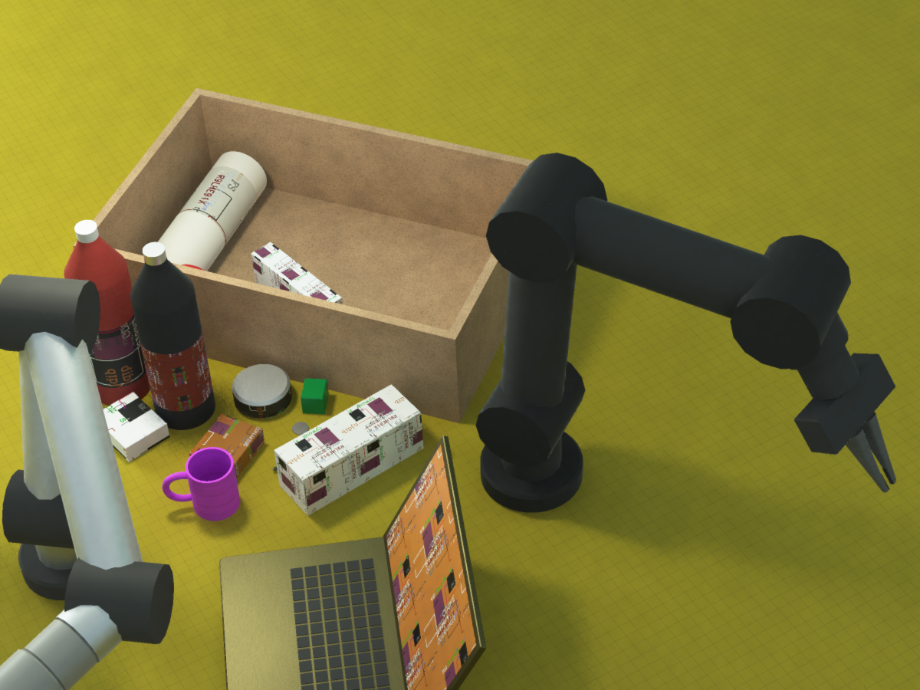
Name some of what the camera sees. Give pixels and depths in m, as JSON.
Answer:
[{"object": "box", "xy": [233, 440], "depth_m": 2.630}, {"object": "bottle", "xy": [172, 342], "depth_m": 2.565}]

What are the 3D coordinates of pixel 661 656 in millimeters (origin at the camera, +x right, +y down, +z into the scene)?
(257, 399, 2381)

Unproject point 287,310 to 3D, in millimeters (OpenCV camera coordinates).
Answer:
(-246, -49, 2649)

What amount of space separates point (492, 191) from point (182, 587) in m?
0.81

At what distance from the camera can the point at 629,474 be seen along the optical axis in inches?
102.40

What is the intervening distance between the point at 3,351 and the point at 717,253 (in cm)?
118.5

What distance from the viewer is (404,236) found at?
2967mm

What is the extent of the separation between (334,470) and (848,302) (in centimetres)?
84.7

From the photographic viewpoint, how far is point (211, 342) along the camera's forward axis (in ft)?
9.06

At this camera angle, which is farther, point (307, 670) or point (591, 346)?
point (591, 346)

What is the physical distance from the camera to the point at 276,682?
2358 millimetres

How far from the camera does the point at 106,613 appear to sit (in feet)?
7.23

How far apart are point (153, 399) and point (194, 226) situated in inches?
12.91

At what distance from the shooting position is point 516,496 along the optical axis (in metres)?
2.54

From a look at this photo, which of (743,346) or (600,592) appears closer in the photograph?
(743,346)

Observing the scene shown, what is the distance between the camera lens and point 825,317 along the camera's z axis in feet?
7.03

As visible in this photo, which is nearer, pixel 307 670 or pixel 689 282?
pixel 689 282

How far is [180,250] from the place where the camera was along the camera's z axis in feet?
9.31
